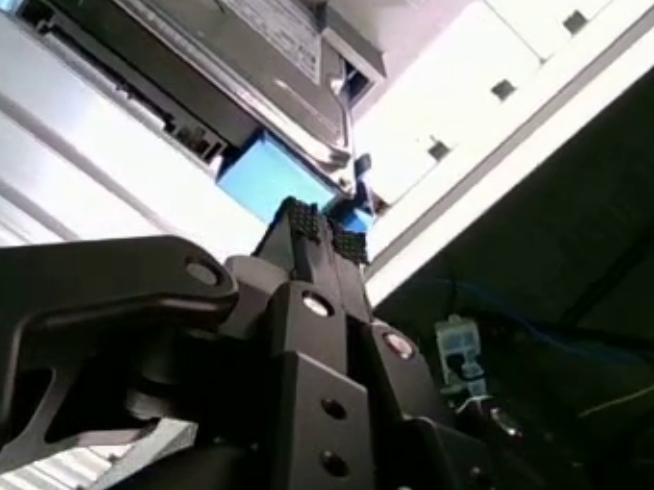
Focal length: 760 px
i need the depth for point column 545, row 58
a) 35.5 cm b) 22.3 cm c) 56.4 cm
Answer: a)
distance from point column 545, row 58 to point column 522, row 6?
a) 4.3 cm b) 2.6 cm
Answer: b)
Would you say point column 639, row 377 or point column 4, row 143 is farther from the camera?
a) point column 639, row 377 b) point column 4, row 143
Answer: a)
